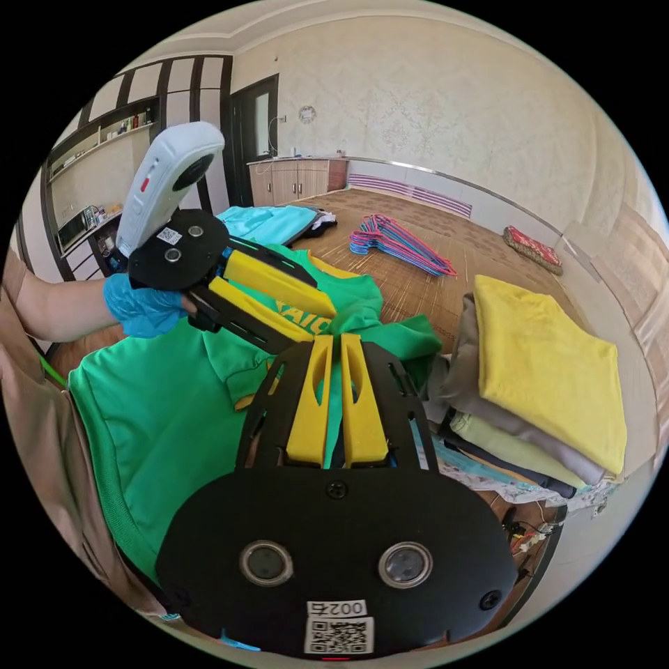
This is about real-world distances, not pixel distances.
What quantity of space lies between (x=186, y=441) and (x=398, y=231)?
0.933 m

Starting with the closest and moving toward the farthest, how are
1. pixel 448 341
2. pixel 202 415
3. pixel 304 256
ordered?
1. pixel 202 415
2. pixel 448 341
3. pixel 304 256

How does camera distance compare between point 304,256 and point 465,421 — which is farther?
point 304,256

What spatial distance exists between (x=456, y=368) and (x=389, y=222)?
82.4cm

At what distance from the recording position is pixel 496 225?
1380mm

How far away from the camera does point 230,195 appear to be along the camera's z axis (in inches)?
100.09

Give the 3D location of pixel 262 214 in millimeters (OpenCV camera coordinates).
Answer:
(-345, -574, 759)

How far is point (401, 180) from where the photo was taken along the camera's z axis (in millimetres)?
1599

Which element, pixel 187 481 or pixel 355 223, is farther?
pixel 355 223

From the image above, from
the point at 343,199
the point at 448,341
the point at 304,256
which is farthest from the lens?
the point at 343,199

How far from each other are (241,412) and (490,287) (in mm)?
444

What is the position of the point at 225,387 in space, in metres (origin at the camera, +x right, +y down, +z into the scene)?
(-0.199, 0.086, 0.309)

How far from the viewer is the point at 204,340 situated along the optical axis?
34.6 cm

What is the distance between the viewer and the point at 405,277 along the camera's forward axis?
1.909 ft

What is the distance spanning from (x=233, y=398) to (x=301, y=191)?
7.543ft

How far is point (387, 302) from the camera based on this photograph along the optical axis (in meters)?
0.482

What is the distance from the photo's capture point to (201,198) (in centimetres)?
213.5

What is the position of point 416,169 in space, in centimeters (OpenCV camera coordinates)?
(81.3, -172.5, 145.4)

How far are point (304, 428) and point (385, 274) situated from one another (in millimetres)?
580

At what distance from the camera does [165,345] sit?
1.012 feet

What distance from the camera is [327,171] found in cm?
153.0

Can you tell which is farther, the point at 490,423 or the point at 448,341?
the point at 448,341

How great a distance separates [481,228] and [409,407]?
7.166 ft
